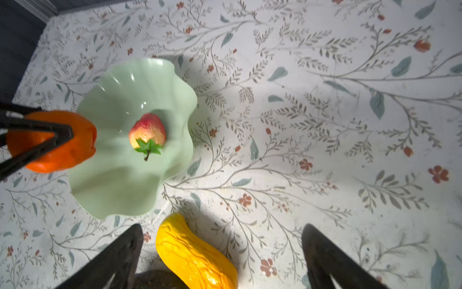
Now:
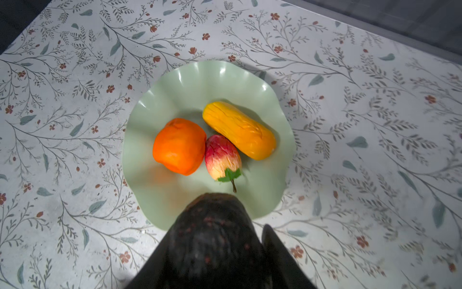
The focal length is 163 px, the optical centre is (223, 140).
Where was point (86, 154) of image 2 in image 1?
[61, 189]
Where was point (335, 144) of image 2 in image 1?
[257, 86]
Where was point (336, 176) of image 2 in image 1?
[265, 114]
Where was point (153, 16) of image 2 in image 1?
[89, 57]
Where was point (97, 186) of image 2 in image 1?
[72, 211]
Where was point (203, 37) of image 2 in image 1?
[128, 53]
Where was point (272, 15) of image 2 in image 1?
[178, 5]
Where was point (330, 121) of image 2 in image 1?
[247, 68]
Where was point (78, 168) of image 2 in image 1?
[57, 203]
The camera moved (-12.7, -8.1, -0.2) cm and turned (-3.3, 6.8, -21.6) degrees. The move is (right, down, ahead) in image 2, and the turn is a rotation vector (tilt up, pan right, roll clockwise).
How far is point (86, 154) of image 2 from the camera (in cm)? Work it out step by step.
Same point in image 1: (61, 189)
Lens distortion: small
With the camera's turn undone = (61, 189) rotated by (3.3, -6.8, 21.6) degrees = (12, 110)
Shift in x = 12 - 86 = -74 px
Pixels from centre = 12 - 223 = -211 px
Depth = (focal length * move right - pixels from centre * move ahead) / shift = (163 * (-12.7) - (-211) * (-0.2)) / (-74) = (-2070.1 - 42.2) / (-74) = -2112.3 / (-74) = 28.5 cm
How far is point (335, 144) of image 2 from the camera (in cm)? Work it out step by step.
Same point in image 1: (257, 86)
Lens distortion: small
With the camera's turn undone = (257, 86) rotated by (3.3, -6.8, 21.6) degrees = (257, 90)
Shift in x = 257 - 335 = -78 px
Pixels from centre = 257 - 223 = 34 px
Depth = (focal length * move right - pixels from centre * move ahead) / shift = (163 * (-12.7) - 34 * (-0.2)) / (-78) = (-2070.1 - (-6.8)) / (-78) = -2063.3 / (-78) = 26.5 cm
